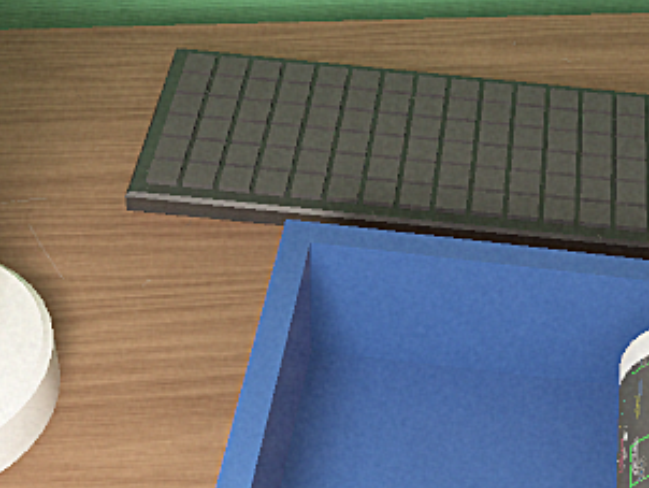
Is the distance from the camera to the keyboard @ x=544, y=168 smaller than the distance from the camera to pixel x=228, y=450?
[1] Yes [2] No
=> [2]
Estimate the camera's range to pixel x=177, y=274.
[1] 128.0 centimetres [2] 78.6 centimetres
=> [2]
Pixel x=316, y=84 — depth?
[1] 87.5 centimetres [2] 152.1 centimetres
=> [1]
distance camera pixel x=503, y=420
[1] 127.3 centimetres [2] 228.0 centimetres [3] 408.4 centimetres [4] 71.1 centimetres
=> [4]
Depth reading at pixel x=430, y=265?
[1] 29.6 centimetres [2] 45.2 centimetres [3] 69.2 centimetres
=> [3]
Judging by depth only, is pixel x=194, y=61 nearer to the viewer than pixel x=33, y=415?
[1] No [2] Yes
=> [1]
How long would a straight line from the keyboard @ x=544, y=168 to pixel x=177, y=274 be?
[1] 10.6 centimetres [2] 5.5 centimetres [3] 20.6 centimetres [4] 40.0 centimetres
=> [3]
